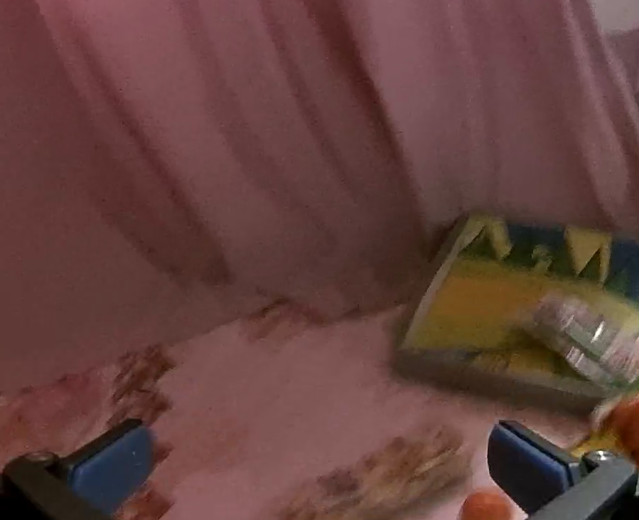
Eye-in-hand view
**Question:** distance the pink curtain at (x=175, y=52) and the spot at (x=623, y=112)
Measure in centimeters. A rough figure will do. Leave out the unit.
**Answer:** 46

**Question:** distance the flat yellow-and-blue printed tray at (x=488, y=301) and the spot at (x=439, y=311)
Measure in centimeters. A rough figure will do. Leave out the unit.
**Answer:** 5

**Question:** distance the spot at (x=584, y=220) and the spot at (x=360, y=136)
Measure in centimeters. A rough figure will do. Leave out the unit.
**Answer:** 28

